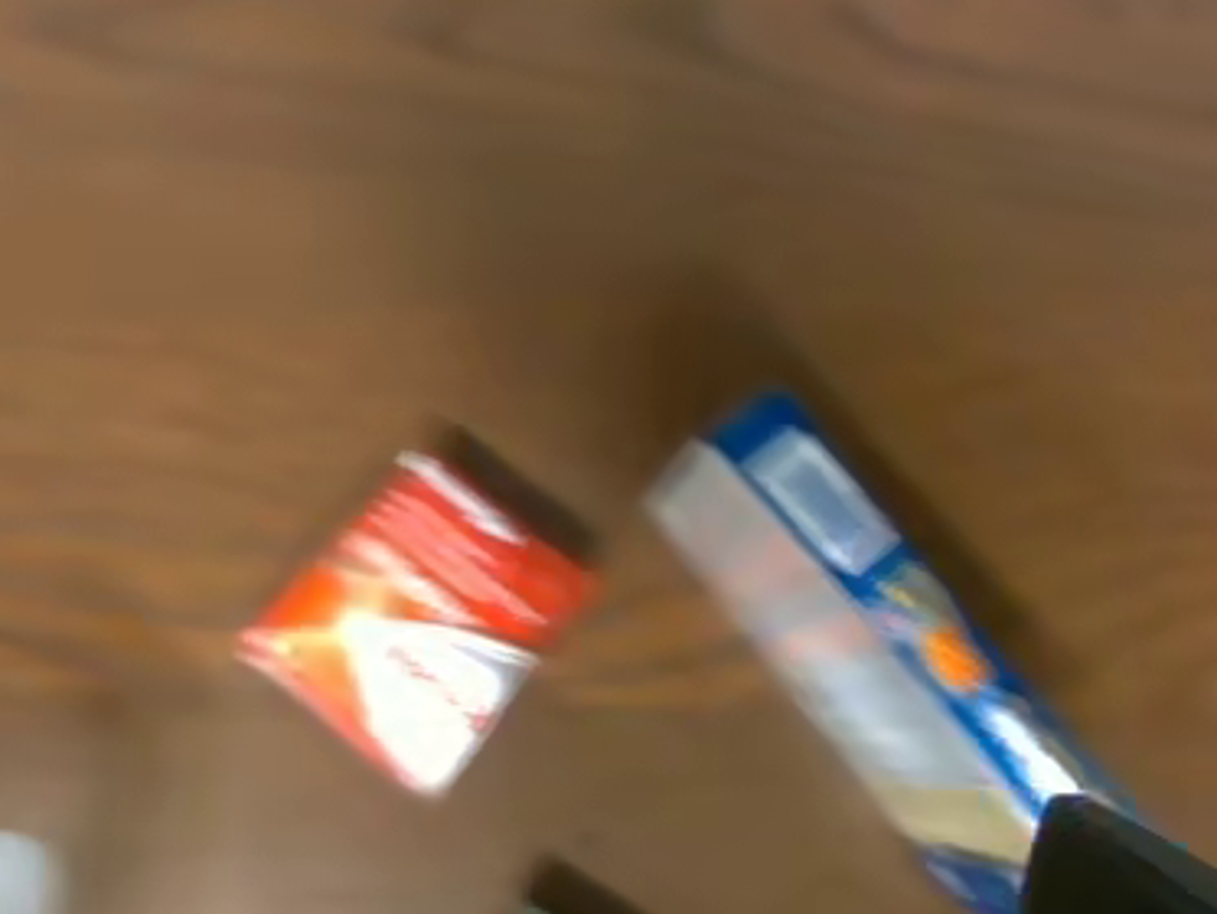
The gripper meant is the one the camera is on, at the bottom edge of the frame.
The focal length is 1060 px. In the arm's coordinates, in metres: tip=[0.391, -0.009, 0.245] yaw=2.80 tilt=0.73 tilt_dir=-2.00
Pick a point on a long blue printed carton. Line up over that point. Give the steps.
Long blue printed carton: at (869, 661)
Where the gripper would land: (438, 826)
Offset right in the picture ≈ 0.111 m
Offset up in the picture ≈ 0.043 m
Picture right, in the arm's axes = (cos(yaw), sin(yaw)) = (cos(2.80), sin(2.80)) = (-0.942, 0.335)
Picture up, in the arm's axes = (-sin(yaw), cos(yaw)) = (-0.335, -0.942)
Move = offset right × picture right + offset up × picture up = 0.111 × (-0.942, 0.335) + 0.043 × (-0.335, -0.942) = (-0.119, -0.003) m
Goal = tip + move = (0.391, -0.009) + (-0.119, -0.003) = (0.272, -0.012) m
Length of the move = √((-0.119)² + (-0.003)²) = 0.119 m
Lined up to begin with (within 0.02 m)? 0.119 ≥ 0.02, so no
